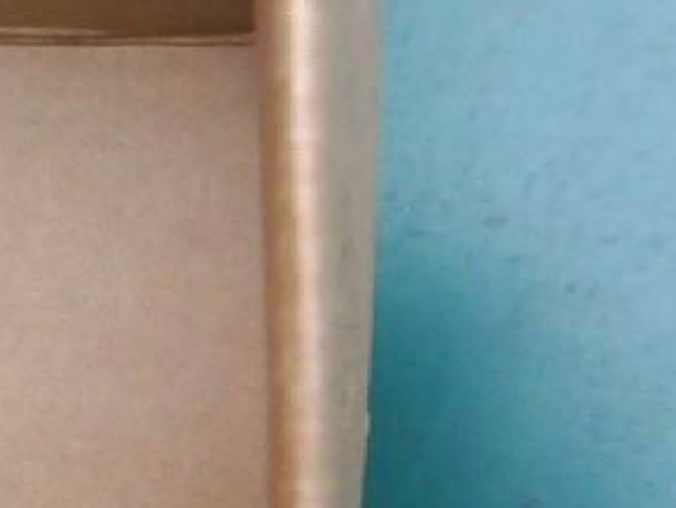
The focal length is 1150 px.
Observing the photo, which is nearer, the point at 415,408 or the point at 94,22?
the point at 94,22

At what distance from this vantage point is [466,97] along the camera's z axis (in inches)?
12.33

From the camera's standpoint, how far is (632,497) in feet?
0.95

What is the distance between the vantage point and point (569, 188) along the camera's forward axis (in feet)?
1.00

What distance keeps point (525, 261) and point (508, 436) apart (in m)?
0.05

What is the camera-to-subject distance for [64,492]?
0.605 ft

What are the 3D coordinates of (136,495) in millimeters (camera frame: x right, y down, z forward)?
(-32, 39, 183)

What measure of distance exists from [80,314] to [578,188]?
6.29 inches

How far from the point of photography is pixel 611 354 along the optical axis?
297 millimetres

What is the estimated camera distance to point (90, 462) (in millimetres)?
184

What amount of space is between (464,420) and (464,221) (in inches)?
2.06

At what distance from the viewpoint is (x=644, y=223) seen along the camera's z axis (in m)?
0.30

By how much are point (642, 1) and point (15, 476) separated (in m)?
0.21

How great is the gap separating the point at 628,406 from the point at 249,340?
143 mm

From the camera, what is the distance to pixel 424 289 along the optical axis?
0.31 metres

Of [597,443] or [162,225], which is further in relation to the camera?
[597,443]

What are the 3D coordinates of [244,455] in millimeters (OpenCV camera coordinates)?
(-15, 32, 182)

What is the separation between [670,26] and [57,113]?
0.18m

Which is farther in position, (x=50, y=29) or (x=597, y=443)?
(x=597, y=443)

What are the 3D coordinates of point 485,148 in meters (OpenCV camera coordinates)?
(0.039, -0.028, 0.310)

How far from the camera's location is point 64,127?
18.8 centimetres
